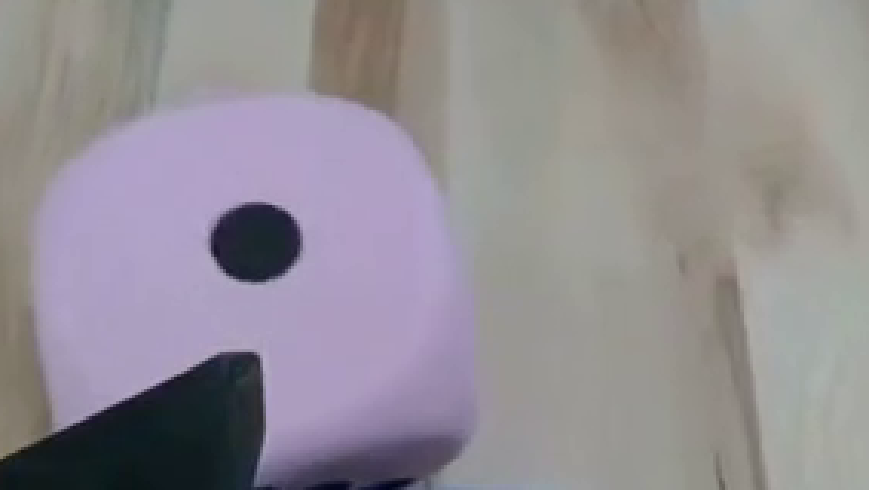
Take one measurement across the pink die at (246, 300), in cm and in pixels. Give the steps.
Real span ≈ 7.7 cm
Endpoints: (39, 321), (462, 279)
Apparent span = √((462 − 39)² + (321 − 279)²) = 425 px
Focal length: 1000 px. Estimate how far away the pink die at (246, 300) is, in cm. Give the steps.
Distance = focal length × real span / apparent span = 1000 × 7.7 / 425 = 18.1 cm
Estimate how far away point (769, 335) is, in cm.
29.3
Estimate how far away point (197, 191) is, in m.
0.193
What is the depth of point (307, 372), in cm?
18.0
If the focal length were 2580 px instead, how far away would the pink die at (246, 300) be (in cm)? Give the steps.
Distance = focal length × real span / apparent span = 2580 × 7.7 / 425 = 46.7 cm
